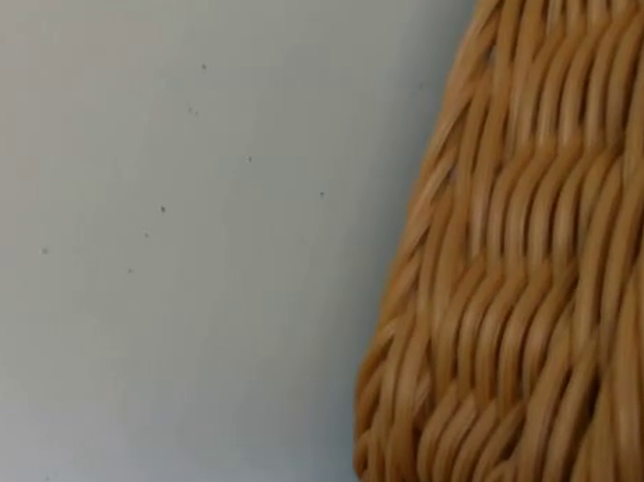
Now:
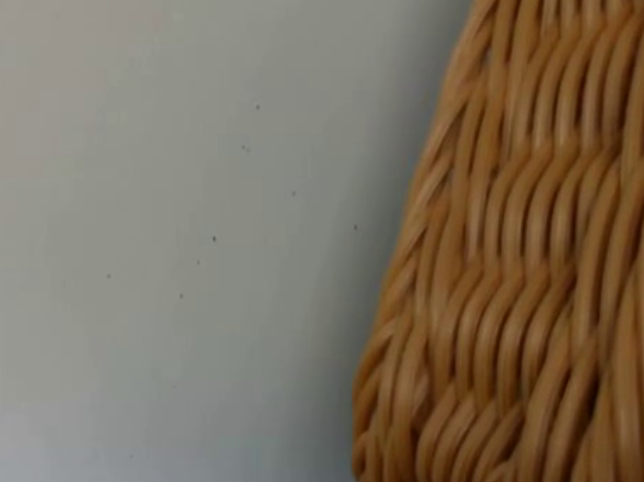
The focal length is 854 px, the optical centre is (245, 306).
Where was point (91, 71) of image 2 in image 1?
[18, 62]
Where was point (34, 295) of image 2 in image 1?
out of view
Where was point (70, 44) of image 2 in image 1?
out of view
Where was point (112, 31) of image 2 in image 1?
[40, 18]
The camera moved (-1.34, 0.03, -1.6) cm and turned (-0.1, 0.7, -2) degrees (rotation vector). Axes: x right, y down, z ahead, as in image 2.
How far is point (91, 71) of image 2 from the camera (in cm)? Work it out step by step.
Same point in image 1: (18, 62)
Lens distortion: small
With the camera's turn undone = (18, 62) rotated by (0.1, -0.7, 2) degrees = (15, 52)
Disparity in x = 15 - 91 = -76 px
Pixels from centre = 15 - 245 = -230 px
Depth = (focal length · move right - pixels from centre · move ahead) / disparity = (854 · (-1.34) - (-230) · (-1.6)) / (-76) = (-1144.36 - 368) / (-76) = -1512.36 / (-76) = 19.9 cm
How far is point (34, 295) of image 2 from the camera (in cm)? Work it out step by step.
Same point in image 1: out of view, so can't triangulate
Depth ≈ 19.7 cm
